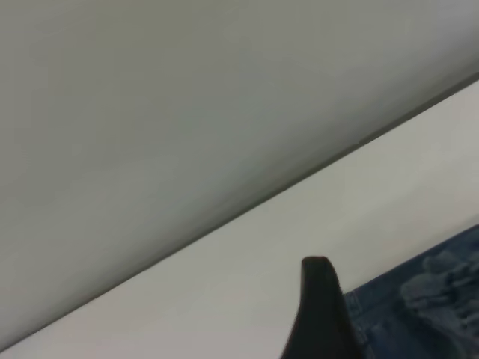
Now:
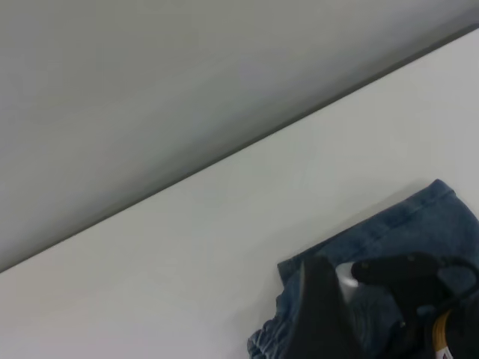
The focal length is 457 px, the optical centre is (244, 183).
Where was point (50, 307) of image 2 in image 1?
[118, 348]
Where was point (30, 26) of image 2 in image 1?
[94, 92]
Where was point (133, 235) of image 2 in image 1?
[192, 274]
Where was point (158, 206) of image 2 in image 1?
[213, 244]
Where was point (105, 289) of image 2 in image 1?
[169, 329]
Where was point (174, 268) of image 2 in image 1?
[232, 305]
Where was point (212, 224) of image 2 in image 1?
[267, 259]
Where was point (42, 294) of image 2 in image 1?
[110, 335]
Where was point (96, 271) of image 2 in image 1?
[159, 312]
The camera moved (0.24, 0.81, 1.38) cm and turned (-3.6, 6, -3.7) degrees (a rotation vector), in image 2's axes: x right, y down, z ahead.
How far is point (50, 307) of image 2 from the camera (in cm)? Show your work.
Match in image 1: (118, 348)
Lens distortion: small
With the camera's turn undone = (118, 348) rotated by (3.6, -6, 3.7) degrees = (58, 311)
Shift in x = 58 - 50 = 8 px, too small to triangulate
Depth by eye ≈ 45.6 cm
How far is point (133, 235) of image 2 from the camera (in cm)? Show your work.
Match in image 1: (192, 274)
Lens distortion: small
With the camera's turn undone = (192, 274) rotated by (3.6, -6, 3.7) degrees = (139, 241)
Shift in x = 139 - 133 = 6 px, too small to triangulate
Depth by eye ≈ 47.7 cm
